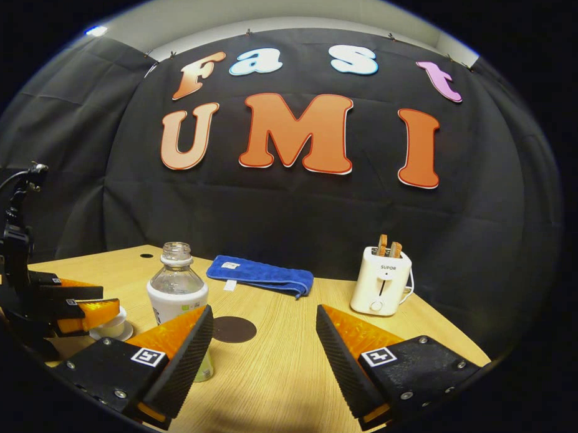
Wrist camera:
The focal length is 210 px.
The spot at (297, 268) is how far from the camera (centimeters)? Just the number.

63.0

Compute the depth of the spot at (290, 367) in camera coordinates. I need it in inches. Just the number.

8.7

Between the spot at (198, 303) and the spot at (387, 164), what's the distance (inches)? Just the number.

23.3

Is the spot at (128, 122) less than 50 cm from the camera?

no

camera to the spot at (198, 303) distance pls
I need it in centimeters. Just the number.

14.3

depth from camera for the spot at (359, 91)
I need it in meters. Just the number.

0.515

